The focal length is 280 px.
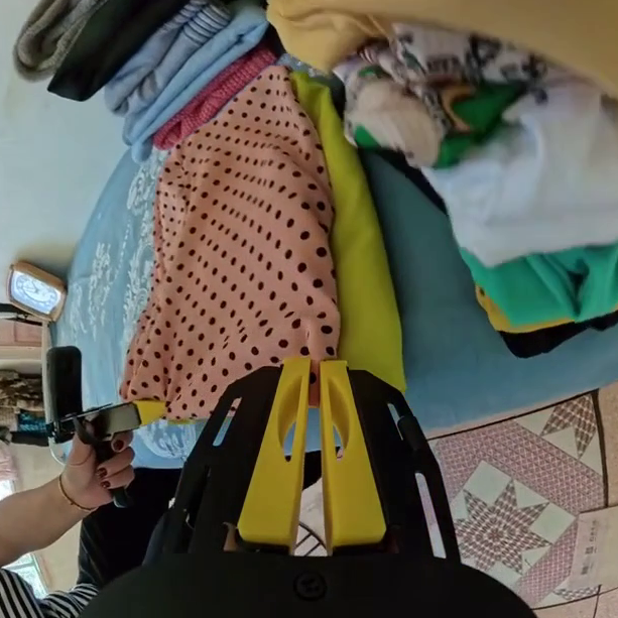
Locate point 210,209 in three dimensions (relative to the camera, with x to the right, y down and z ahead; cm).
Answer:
(-9.3, -9.8, 25.7)

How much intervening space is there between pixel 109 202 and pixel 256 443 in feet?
3.080

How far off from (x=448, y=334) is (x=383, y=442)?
11.0 cm

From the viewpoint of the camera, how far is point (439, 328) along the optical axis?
0.164 m

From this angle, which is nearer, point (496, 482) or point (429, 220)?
point (429, 220)

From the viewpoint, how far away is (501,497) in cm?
43.3

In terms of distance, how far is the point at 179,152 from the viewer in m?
0.287

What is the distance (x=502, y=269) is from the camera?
9.5 cm

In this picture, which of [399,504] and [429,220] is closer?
[399,504]

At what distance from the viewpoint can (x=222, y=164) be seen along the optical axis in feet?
0.840

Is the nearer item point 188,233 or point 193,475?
point 193,475

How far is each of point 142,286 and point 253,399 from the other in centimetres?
46.6

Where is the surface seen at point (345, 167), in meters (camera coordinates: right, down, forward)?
(0.026, -0.103, 0.195)

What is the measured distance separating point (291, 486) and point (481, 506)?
0.672 meters

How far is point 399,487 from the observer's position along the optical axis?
0.061 m

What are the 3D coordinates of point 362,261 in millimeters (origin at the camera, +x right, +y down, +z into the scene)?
(33, -30, 176)

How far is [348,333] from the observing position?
6.59 inches

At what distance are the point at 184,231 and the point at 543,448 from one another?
71.4cm

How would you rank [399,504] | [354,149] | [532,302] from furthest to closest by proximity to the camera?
[354,149]
[532,302]
[399,504]

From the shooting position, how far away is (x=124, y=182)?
2.118 ft

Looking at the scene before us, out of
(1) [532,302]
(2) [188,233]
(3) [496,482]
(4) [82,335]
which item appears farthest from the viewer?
(4) [82,335]

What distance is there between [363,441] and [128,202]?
2.491ft

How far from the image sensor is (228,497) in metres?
0.058
